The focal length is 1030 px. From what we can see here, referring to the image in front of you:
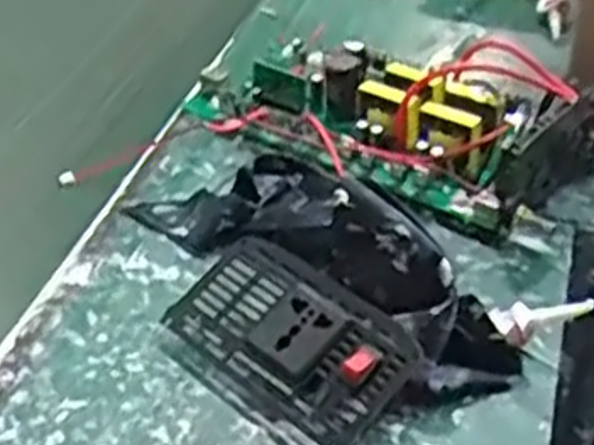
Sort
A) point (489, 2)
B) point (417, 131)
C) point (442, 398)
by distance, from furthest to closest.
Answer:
point (489, 2)
point (417, 131)
point (442, 398)

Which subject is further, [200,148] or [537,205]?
[200,148]

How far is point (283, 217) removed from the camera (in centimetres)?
60.2

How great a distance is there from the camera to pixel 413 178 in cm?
65.1

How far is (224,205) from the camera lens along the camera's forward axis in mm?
623

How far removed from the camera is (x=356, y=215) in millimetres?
527

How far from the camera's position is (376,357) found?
497 millimetres

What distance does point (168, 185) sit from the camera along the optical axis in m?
0.671

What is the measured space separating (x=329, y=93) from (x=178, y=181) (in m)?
0.125

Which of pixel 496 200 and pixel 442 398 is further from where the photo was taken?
pixel 496 200

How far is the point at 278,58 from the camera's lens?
78.6 centimetres

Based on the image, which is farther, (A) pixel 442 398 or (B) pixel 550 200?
(B) pixel 550 200

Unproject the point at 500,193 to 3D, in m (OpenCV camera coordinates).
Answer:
(0.124, -0.018, 0.624)

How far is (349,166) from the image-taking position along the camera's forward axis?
0.664 metres

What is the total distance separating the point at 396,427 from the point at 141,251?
196 mm

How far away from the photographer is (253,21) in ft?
2.806

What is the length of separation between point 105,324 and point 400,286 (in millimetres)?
162

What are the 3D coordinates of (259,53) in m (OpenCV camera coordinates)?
(-0.027, -0.125, 0.772)

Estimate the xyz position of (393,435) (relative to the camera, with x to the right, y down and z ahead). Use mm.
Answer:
(47, 105, 504)

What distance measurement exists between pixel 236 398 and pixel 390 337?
8.4 centimetres

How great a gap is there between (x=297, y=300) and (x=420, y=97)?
8.48 inches

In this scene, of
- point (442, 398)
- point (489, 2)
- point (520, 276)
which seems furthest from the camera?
point (489, 2)

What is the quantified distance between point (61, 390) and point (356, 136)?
10.56 inches
